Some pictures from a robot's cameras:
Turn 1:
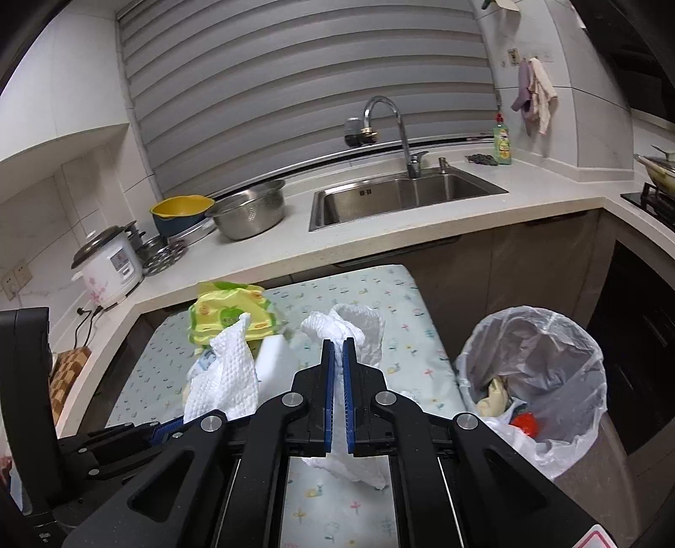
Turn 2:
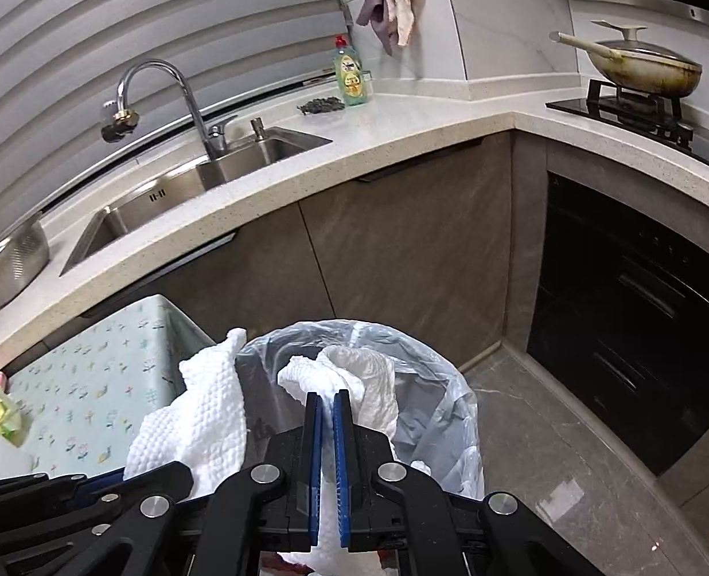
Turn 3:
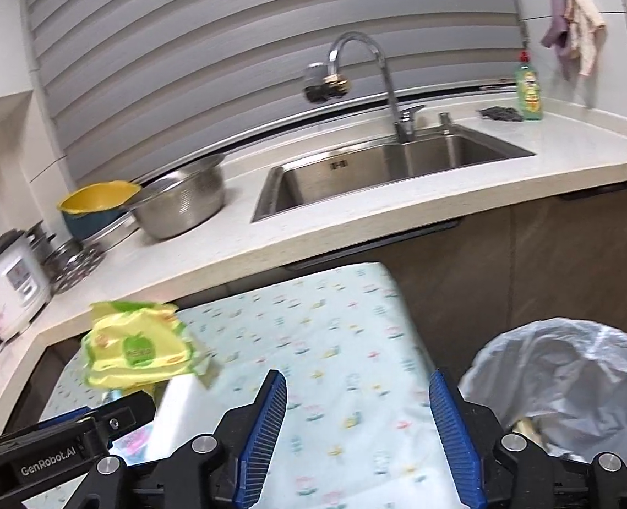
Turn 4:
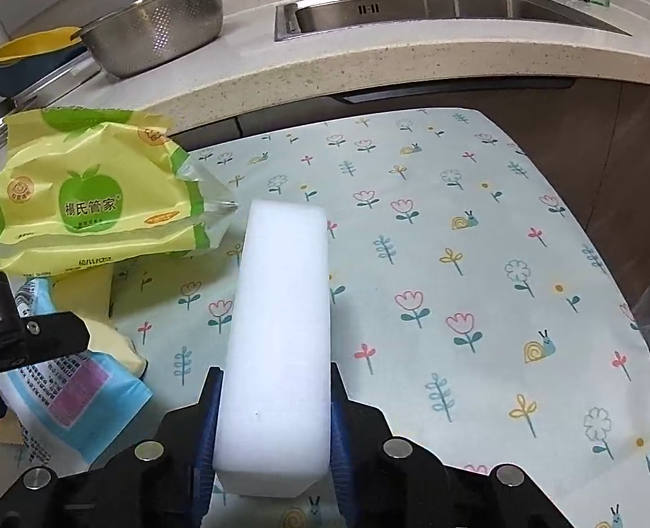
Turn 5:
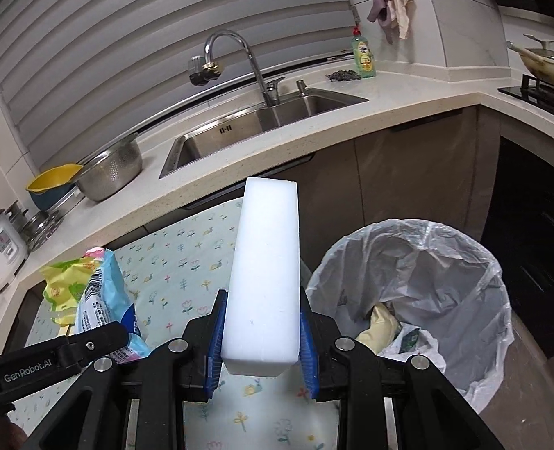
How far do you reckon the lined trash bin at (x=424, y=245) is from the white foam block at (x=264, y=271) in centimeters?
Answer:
26.8
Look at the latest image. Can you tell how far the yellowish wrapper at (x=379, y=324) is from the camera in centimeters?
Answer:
39.0
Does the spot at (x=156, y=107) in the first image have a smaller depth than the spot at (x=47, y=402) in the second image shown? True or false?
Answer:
False
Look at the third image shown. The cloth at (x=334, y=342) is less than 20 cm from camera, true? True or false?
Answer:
False
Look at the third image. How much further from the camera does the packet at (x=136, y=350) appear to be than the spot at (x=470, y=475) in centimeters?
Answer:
29.8
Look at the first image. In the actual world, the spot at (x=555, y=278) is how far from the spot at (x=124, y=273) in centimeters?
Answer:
141.9
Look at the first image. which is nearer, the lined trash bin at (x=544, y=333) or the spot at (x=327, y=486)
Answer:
spot at (x=327, y=486)
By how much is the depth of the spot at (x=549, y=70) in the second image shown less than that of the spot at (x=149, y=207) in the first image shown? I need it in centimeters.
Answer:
17.5
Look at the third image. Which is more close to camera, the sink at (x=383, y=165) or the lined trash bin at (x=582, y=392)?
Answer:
lined trash bin
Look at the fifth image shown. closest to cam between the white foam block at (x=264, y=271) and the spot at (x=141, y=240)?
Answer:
white foam block at (x=264, y=271)
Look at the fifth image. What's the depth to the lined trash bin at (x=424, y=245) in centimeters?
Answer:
29.2
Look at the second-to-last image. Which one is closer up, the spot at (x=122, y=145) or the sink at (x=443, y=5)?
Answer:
spot at (x=122, y=145)
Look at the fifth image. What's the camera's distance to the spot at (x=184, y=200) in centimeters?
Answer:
48.9
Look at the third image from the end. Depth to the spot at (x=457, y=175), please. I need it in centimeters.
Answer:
54.5
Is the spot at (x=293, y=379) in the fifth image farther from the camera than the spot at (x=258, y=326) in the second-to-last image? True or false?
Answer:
True
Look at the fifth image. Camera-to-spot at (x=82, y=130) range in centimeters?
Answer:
80.9
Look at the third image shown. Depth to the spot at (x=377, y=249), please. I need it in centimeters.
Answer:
53.2
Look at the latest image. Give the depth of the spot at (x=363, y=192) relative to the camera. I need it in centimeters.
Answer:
61.5
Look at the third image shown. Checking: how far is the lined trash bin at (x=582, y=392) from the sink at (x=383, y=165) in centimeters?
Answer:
78.3
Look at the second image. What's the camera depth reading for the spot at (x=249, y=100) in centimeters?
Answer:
95.4
